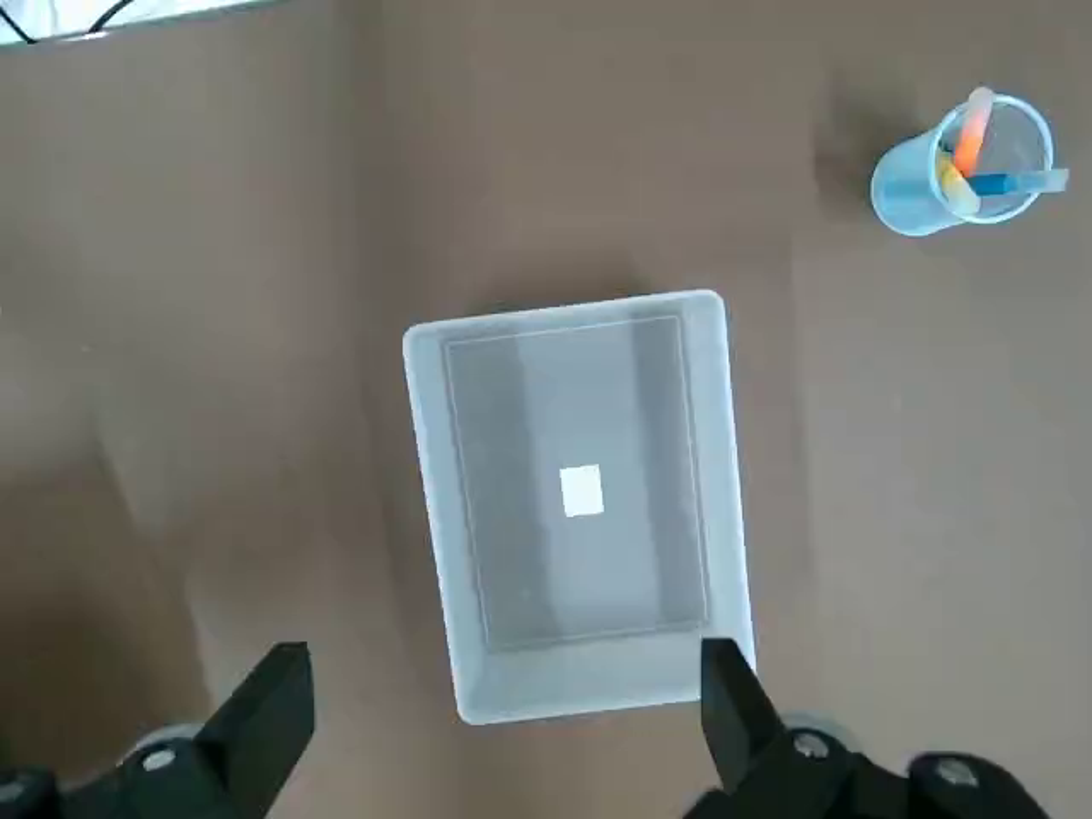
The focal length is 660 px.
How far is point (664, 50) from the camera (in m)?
0.555
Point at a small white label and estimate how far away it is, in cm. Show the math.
Location: (582, 490)
Opposite edges: (579, 465), (584, 515)
Size in the image = √((584 - 579)² + (515 - 465)²) = 50 px
Actual size ≈ 4.6 cm
Depth = focal length × actual size / size in the image = 660 × 4.6 / 50 = 60.7 cm
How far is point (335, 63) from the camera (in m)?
0.560
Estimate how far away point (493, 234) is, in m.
0.576
